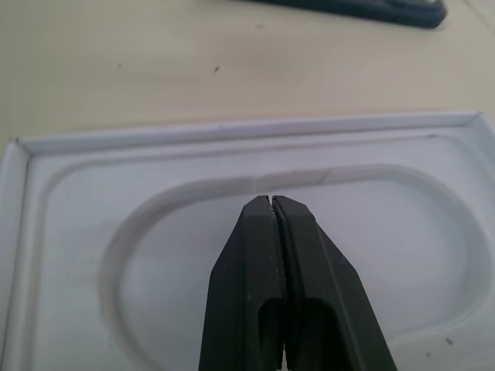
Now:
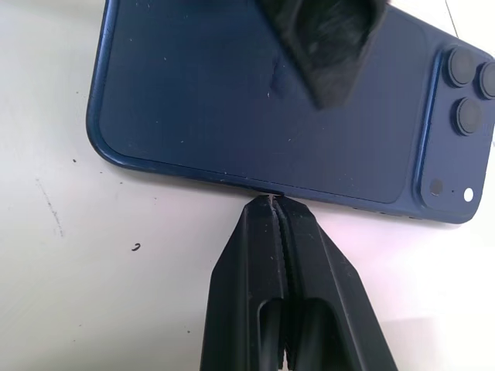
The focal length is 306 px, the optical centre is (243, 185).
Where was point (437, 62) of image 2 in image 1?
out of view
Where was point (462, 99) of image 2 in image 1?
out of view
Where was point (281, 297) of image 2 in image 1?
on the gripper
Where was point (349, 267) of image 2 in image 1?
on the gripper
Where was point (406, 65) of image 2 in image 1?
out of view
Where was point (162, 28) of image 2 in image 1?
out of view
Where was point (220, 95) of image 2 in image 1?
out of view
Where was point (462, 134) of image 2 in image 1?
out of view
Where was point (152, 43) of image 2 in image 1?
out of view
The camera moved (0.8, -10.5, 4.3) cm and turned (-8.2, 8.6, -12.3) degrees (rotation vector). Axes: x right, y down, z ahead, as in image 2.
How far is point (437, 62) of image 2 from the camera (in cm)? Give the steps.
Same point in image 1: out of view, so can't triangulate
Depth by eye ≈ 12.6 cm
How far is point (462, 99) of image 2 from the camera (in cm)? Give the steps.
Same point in image 1: out of view, so can't triangulate
Depth by eye ≈ 13.0 cm
